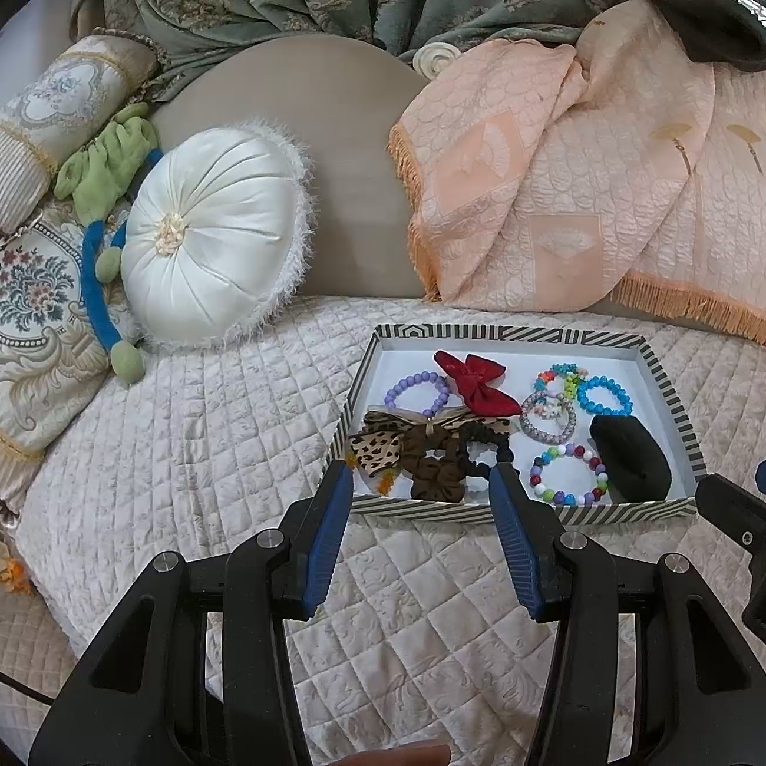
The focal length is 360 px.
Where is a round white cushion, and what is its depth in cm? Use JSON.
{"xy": [218, 219], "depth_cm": 41.2}
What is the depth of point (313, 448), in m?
0.340
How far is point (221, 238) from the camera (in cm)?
41.7
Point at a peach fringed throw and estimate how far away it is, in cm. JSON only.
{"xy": [565, 177], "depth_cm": 39.5}
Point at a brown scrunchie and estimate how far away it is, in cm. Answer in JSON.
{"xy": [438, 479], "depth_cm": 27.3}
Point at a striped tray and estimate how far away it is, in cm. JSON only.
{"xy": [399, 349], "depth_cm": 43.7}
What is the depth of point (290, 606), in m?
0.063
